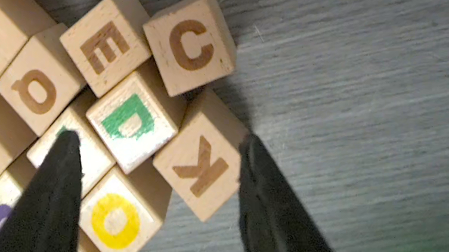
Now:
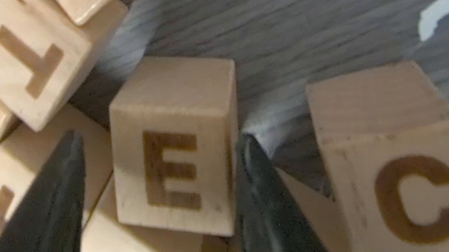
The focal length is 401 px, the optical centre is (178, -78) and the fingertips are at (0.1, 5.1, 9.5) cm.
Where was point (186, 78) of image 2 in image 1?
out of view
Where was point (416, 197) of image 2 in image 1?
[189, 42]
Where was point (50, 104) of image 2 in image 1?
out of view
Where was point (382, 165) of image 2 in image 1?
[173, 27]
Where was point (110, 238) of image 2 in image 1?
[36, 53]
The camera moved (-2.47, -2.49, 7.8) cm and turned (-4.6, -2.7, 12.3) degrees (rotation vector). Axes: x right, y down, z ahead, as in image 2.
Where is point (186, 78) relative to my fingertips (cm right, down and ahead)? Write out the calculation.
Match in image 1: out of view, so can't triangulate
Estimated depth ≈ 10.9 cm
Right of the camera ≈ 0.2 cm
Down from the camera ≈ 4.0 cm
Offset = (right, down, depth) - fingertips = (0.2, 4.0, 10.9) - (0.1, 5.1, 9.5) = (0.1, -1.1, 1.4) cm
Between the fingers? no
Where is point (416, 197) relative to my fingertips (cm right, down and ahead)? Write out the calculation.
Match in image 1: (189, 42)
Lens distortion: small
With the camera's turn undone = (189, 42) rotated by (4.6, 2.7, -12.3) degrees = (229, 1)
Shift in y = 1 - 197 = -196 px
Pixels from centre = 1 - (-78) = 79 px
Depth = (focal length * move down - pixels from centre * move ahead) / shift = (401 * (-2.49) - 79 * 7.8) / (-196) = (-998.49 - 616.2) / (-196) = -1614.69 / (-196) = 8.2 cm
Right of the camera ≈ 4.9 cm
Down from the camera ≈ 5.3 cm
Offset = (right, down, depth) - fingertips = (4.9, 5.3, 8.2) - (0.1, 5.1, 9.5) = (4.8, 0.2, -1.3) cm
Between the fingers? maybe
